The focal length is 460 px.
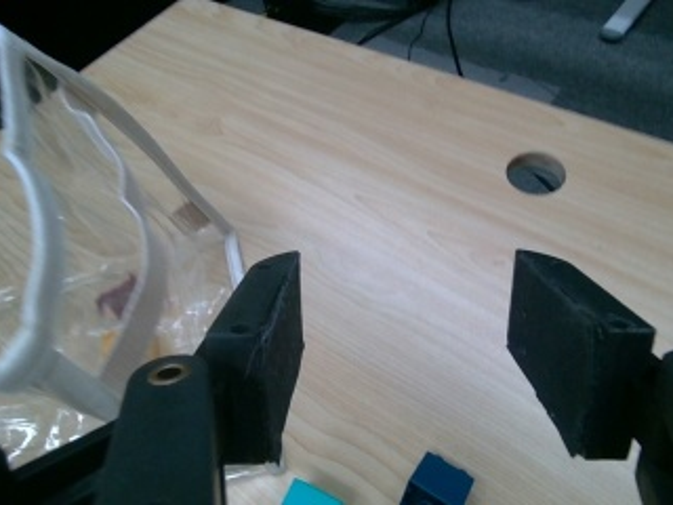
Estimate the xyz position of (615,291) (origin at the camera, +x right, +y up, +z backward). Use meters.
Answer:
(0.201, -0.028, -0.315)

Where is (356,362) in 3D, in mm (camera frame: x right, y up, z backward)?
(15, -78, -323)

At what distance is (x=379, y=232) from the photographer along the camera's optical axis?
0.380 meters

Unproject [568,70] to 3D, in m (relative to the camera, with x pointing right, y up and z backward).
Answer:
(0.720, 0.563, -1.362)

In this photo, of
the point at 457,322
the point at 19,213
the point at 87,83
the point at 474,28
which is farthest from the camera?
the point at 474,28

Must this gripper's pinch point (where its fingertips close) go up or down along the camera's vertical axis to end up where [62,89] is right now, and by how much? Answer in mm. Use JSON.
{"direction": "up", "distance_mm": 91}

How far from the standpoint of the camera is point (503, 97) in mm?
439

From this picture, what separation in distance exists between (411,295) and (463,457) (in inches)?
4.63

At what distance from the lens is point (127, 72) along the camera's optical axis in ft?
1.887

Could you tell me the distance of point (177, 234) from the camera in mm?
417

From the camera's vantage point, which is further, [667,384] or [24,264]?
[24,264]

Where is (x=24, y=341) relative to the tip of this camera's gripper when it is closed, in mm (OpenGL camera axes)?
(-102, -18, -20)

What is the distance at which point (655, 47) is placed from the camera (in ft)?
4.438

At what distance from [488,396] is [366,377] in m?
0.082

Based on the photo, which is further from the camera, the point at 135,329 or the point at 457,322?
the point at 457,322

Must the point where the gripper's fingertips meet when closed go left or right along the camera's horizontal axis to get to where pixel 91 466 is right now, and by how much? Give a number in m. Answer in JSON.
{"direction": "left", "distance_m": 0.049}

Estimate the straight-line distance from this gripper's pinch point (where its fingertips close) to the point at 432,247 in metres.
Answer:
0.259

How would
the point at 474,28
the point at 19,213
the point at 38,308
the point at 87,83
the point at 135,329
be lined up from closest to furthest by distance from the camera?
1. the point at 38,308
2. the point at 135,329
3. the point at 87,83
4. the point at 19,213
5. the point at 474,28

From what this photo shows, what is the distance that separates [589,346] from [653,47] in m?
1.730

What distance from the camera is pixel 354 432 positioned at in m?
0.299

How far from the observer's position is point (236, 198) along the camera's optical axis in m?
0.429

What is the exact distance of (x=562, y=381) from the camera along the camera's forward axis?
0.247ft

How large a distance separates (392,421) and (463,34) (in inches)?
61.60

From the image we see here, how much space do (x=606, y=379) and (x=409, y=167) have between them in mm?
361

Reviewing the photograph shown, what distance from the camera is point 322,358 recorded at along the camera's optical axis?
33.0 cm

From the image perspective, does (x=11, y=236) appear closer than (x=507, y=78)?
Yes

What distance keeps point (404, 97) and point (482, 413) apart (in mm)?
315
